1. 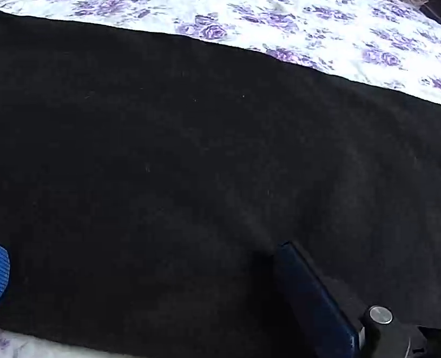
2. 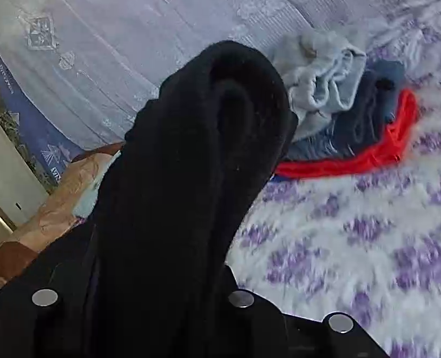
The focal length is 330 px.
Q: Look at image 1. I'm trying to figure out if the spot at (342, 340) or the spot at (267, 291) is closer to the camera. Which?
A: The spot at (342, 340).
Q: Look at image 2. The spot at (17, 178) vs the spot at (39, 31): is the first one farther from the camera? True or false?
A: True.
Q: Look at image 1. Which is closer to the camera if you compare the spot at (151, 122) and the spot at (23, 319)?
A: The spot at (23, 319).
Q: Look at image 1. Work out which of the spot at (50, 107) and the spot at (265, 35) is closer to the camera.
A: The spot at (50, 107).
